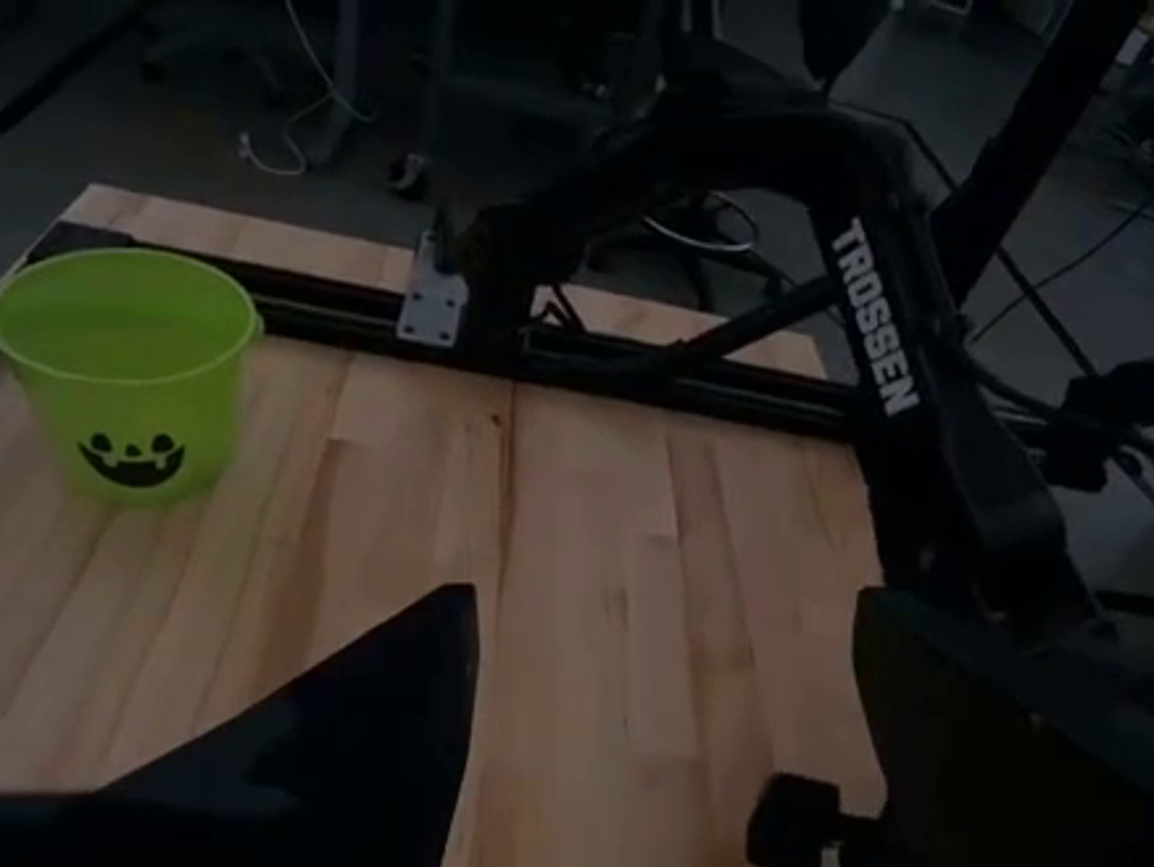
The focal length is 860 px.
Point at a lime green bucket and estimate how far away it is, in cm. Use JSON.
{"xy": [122, 328], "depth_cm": 57.9}
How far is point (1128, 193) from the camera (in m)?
4.55
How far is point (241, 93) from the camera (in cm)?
302.4
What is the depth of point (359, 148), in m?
2.95
